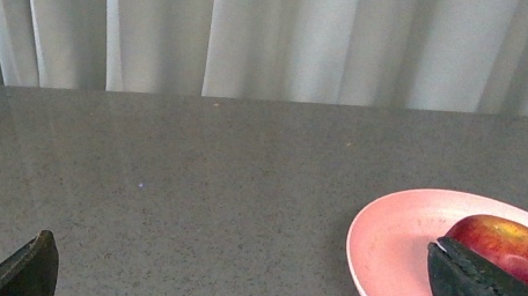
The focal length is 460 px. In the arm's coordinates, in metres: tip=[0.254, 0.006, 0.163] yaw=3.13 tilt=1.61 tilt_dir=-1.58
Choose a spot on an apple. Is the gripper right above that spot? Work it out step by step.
Apple: at (512, 245)
Going straight down, the gripper lands: below the image
Error right in the image ~ 0.236 m
Error up in the image ~ 0.195 m
Image right, in the arm's axes = (cos(yaw), sin(yaw)) = (cos(3.13), sin(3.13)) = (-1.000, 0.012)
Image up, in the arm's axes = (-sin(yaw), cos(yaw)) = (-0.012, -1.000)
Move = error right * image right + error up * image up = 0.236 * (-1.000, 0.012) + 0.195 * (-0.012, -1.000) = (-0.238, -0.192) m
Target = tip + move = (0.254, 0.006) + (-0.238, -0.192) = (0.016, -0.186) m
Distance to move = sqrt((-0.238)**2 + (-0.192)**2) = 0.306 m
Lined up (within 0.02 m)? 0.306 >= 0.02, so no
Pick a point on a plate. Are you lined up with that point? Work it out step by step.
Plate: at (394, 230)
Going straight down, the gripper lands: below the image
Error right in the image ~ 0.194 m
Error up in the image ~ 0.288 m
Image right, in the arm's axes = (cos(yaw), sin(yaw)) = (cos(3.13), sin(3.13)) = (-1.000, 0.012)
Image up, in the arm's axes = (-sin(yaw), cos(yaw)) = (-0.012, -1.000)
Move = error right * image right + error up * image up = 0.194 * (-1.000, 0.012) + 0.288 * (-0.012, -1.000) = (-0.197, -0.286) m
Target = tip + move = (0.254, 0.006) + (-0.197, -0.286) = (0.057, -0.280) m
Distance to move = sqrt((-0.197)**2 + (-0.286)**2) = 0.347 m
Lined up (within 0.02 m)? 0.347 >= 0.02, so no
